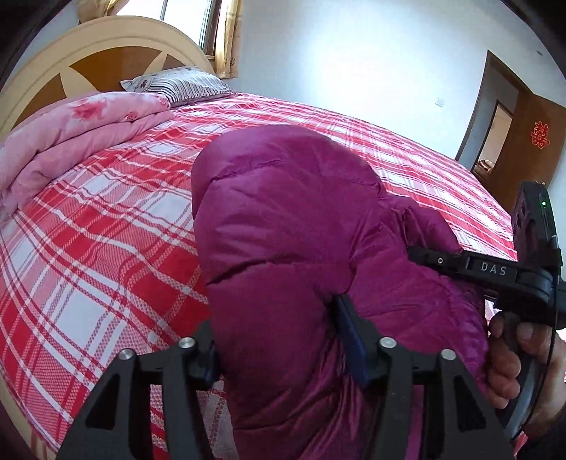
### Looking at this photo, is the surface at [445, 135] or the surface at [342, 245] farther from where the picture was taken?
The surface at [445, 135]

### Relative to the camera, is the surface at [358, 405] nearer than the surface at [353, 86]? (Y/N)
Y

### How far do you reckon the surface at [399, 237] is from the surface at [403, 103]?
7.2 ft

### Which is nearest the camera out of the surface at [399, 237] and the surface at [347, 99]?
The surface at [399, 237]

### In the actual world, the surface at [353, 86] is how far from the surface at [347, 99]?
0.5 ft

